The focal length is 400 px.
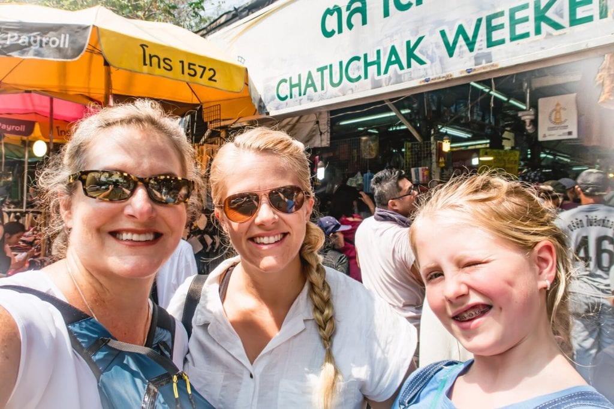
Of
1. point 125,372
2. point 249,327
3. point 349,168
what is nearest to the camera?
point 125,372

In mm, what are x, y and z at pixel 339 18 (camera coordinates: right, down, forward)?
(343, -1996, 4332)

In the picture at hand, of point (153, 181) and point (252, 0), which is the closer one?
point (153, 181)

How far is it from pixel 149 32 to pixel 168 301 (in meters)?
2.57

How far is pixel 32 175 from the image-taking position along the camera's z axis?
32.5ft

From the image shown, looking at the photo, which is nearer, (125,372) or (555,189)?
(125,372)

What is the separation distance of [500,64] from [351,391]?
108 inches

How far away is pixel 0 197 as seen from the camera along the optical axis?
7512 millimetres

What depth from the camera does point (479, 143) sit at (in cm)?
620

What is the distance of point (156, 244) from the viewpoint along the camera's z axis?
1.38 metres

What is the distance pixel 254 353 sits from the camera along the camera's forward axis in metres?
1.66

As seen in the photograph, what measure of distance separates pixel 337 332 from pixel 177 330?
25.8 inches

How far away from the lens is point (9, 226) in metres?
5.69

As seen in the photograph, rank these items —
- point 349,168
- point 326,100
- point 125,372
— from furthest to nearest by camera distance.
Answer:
1. point 349,168
2. point 326,100
3. point 125,372

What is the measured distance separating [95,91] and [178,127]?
4512 mm

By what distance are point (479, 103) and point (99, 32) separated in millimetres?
4509

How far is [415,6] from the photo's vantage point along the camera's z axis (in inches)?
144

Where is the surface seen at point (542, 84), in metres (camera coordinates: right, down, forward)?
(2.40, -1.23, 4.13)

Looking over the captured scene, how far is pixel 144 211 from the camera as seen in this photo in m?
1.33

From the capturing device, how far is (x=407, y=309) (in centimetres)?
363

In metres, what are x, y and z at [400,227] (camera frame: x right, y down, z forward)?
(0.88, 0.21, 3.80)

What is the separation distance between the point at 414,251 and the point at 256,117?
163 inches
